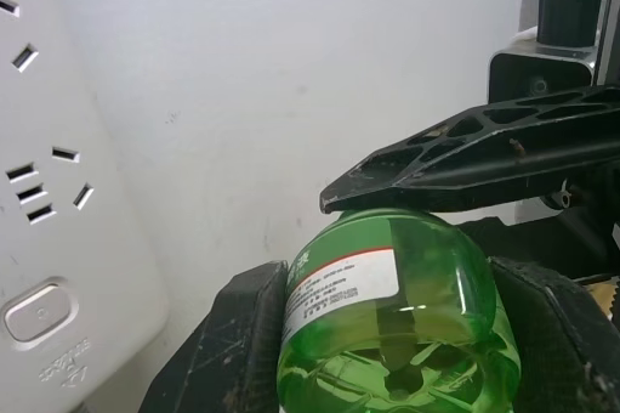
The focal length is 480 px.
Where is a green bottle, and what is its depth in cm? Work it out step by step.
Position in the image: (396, 362)
Endpoints: (284, 329), (507, 329)
Apparent span = 507 - 284 = 223 px
Real span ≈ 3.6 cm
Distance = focal length · real span / apparent span = 480 · 3.6 / 223 = 7.7 cm
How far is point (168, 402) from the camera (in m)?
0.060
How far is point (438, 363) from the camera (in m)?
0.076
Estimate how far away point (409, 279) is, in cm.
7.5
